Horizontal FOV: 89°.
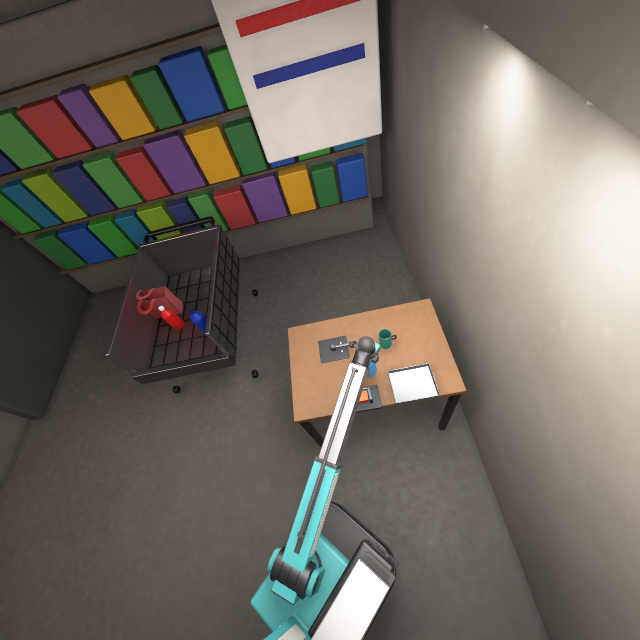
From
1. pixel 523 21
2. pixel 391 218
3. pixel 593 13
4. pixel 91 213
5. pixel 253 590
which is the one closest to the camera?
pixel 593 13

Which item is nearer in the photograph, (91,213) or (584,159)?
(584,159)

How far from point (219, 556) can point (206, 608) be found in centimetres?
26.1

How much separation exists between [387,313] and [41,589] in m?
3.014

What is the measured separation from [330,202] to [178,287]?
5.295 ft

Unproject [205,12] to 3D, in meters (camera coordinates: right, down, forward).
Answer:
(-0.704, -1.890, 1.975)

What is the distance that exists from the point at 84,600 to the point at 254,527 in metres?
1.209

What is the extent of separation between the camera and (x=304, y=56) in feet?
6.849

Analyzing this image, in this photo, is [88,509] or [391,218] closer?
[88,509]

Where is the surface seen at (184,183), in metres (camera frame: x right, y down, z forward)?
(-1.158, -1.167, 2.746)

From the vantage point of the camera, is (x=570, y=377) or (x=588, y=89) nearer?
(x=588, y=89)

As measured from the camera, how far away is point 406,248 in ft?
10.009

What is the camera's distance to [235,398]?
8.902 feet

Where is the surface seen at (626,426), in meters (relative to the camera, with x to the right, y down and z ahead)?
(0.795, 0.276, 0.834)

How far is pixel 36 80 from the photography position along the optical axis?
7.008 feet

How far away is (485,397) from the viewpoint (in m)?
1.801

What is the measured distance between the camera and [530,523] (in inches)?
61.20

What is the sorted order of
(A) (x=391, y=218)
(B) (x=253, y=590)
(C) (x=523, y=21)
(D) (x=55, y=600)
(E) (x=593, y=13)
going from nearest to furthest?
(E) (x=593, y=13), (C) (x=523, y=21), (B) (x=253, y=590), (D) (x=55, y=600), (A) (x=391, y=218)

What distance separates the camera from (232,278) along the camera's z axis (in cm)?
266.1

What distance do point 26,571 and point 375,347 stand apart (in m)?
3.010

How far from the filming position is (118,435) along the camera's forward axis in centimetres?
274.3

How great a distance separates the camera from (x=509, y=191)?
1.140m

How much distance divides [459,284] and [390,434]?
3.830 feet
